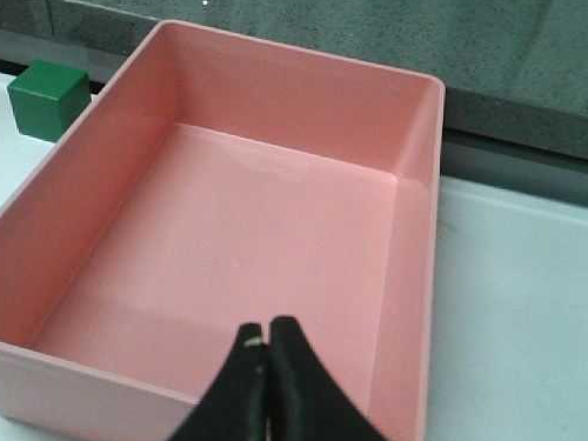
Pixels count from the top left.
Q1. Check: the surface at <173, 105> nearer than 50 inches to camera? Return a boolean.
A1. true

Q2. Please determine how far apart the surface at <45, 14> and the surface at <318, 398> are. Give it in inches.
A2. 20.8 inches

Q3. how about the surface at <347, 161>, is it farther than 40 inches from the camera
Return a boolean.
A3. false

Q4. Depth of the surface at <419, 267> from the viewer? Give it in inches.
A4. 13.9 inches

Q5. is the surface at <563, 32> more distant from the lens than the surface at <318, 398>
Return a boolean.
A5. true

